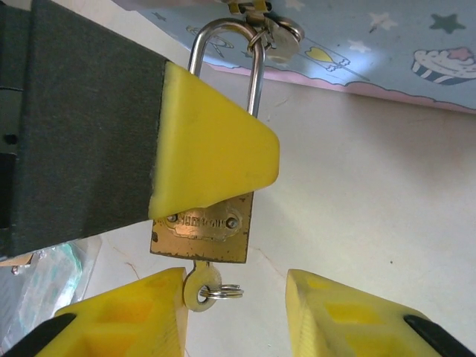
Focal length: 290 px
Operator: If the tin at [372, 52] were pushed directly toward the centre of the photo, which way would it move in the image, left or right?
Robot: left
Operator: Relative to the tin at [372, 52], is steering to the right a move toward or away from it?
Robot: toward
